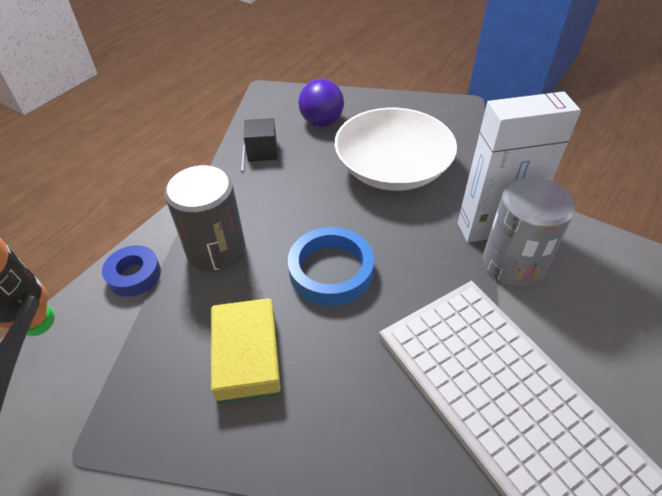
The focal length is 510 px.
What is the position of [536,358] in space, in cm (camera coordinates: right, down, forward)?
(20.8, 11.2, 51.5)

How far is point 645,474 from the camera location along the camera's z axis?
440 millimetres

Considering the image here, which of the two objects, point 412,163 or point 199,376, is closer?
point 199,376

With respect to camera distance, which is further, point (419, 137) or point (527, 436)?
point (419, 137)

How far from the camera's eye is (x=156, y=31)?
2439 mm

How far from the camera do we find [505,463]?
44.8 cm

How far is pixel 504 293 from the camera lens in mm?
592

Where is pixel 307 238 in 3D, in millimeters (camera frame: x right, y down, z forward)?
(-29, -12, 618)

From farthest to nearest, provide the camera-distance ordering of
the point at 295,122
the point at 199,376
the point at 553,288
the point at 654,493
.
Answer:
1. the point at 295,122
2. the point at 553,288
3. the point at 199,376
4. the point at 654,493

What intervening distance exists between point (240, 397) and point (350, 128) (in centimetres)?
41.6

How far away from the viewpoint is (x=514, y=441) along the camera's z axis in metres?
0.46

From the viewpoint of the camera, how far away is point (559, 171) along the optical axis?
1726 millimetres

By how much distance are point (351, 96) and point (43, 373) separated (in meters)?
0.61

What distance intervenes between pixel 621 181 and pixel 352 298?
1.48 metres

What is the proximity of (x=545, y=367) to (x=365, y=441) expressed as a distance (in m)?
0.20

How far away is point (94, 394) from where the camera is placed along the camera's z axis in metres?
0.52

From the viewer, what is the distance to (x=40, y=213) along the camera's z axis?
1634 mm

